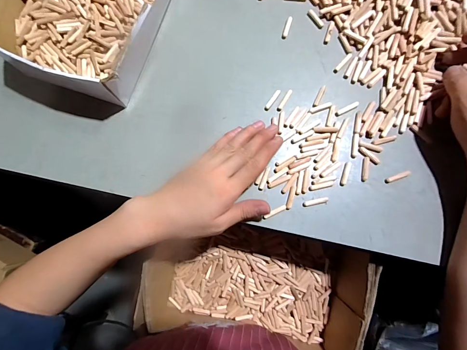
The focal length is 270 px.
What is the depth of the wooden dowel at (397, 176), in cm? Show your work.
Opposite edges: (384, 182), (410, 172)
True size ≈ 3.3 cm
Apparent size = √((410 - 384)² + (182 - 172)²) = 28 px
Distance from the camera = focal length × true size / apparent size = 270 × 3.3 / 28 = 31.8 cm
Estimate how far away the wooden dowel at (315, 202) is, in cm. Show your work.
Opposite edges: (302, 204), (328, 199)
True size ≈ 3.2 cm
Apparent size = √((328 - 302)² + (204 - 199)²) = 26 px
Distance from the camera = focal length × true size / apparent size = 270 × 3.2 / 26 = 33.2 cm
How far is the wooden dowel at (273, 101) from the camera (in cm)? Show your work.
Opposite edges: (279, 90), (265, 110)
True size ≈ 3.3 cm
Apparent size = √((279 - 265)² + (110 - 90)²) = 24 px
Distance from the camera = focal length × true size / apparent size = 270 × 3.3 / 24 = 37.1 cm
